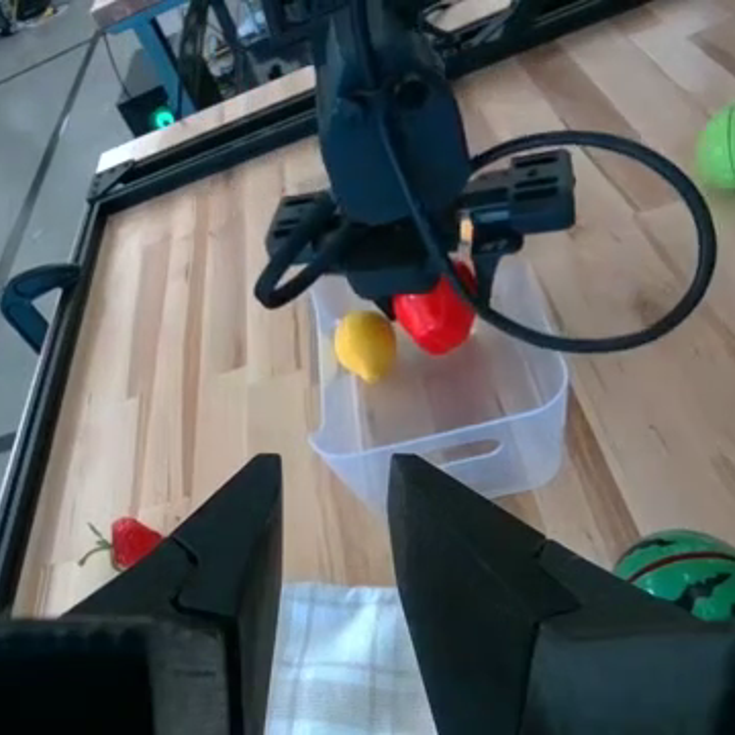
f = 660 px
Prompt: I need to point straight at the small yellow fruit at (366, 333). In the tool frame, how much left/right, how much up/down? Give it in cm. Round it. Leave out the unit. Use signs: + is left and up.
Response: (-4, -8)

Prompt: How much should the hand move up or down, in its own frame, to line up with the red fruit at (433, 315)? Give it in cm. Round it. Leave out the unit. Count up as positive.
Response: -5

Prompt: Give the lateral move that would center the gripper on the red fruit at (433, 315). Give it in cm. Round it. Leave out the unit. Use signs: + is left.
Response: -8

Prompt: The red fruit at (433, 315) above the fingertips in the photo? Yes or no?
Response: Yes.

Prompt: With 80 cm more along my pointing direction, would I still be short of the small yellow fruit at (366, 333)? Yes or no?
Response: No.

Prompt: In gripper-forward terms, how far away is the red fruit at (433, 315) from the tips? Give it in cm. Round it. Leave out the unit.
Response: 31

